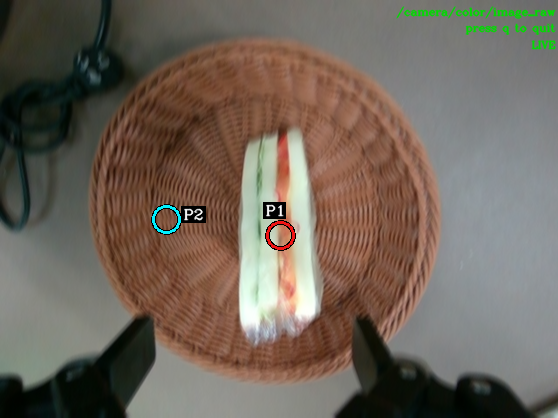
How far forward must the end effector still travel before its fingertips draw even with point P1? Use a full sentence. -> Looking down the gripper's axis, the fingertips are behind point P1 by 88 mm.
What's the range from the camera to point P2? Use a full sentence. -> The range from the camera to point P2 is 332 mm.
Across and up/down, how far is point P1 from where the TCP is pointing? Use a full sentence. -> The sideways and vertical offset from the gripper's axis to point P1 is 12 mm right and 22 mm up.
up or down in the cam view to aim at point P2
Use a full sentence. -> Going by the hand-eye camera, the hand must shift toward point P2 up.
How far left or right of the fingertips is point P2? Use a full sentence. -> Seen from the wrist camera, point P2 is offset from the fingertips by 100 mm left.
